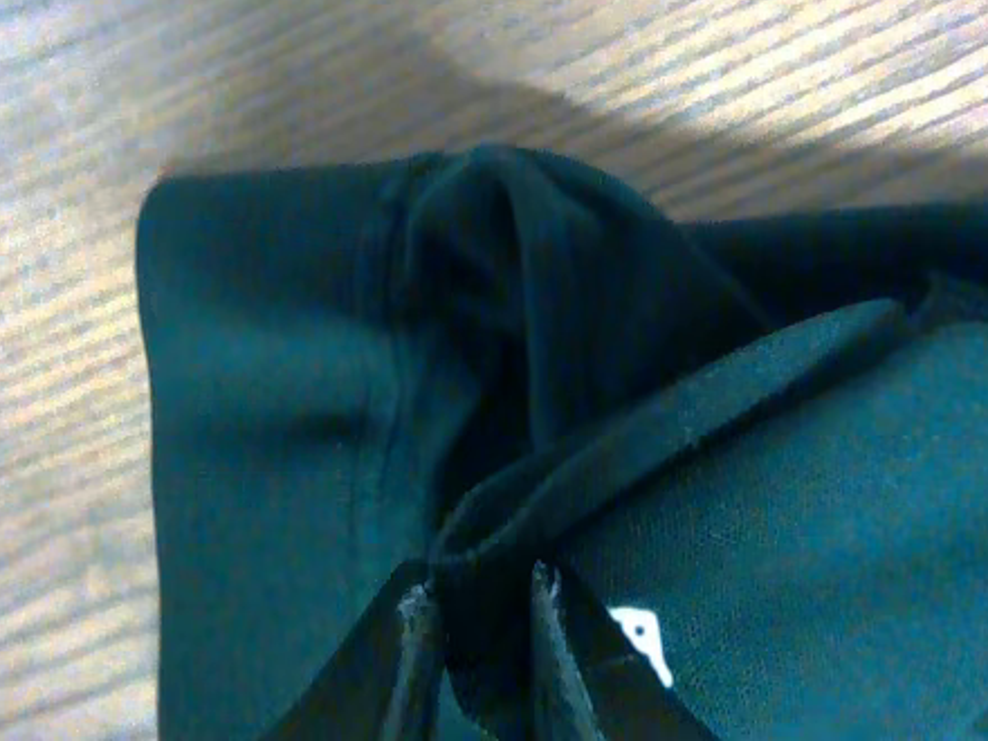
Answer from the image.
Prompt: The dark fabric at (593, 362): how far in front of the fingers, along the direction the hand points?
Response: 6.6 cm from the fingertips.

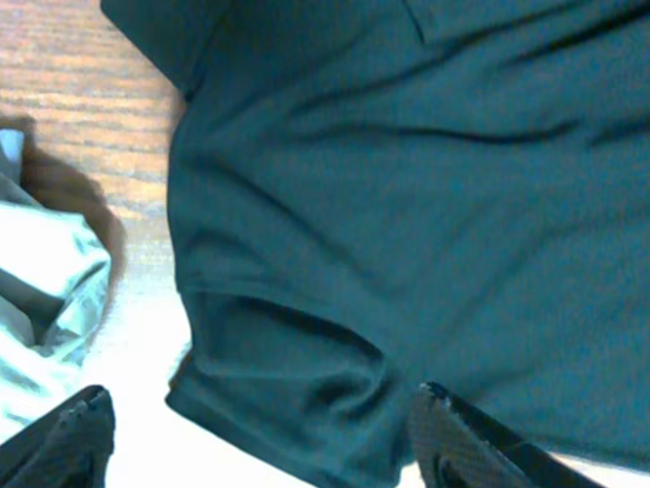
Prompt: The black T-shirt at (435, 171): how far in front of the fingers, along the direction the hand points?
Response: 20.4 cm from the fingertips.

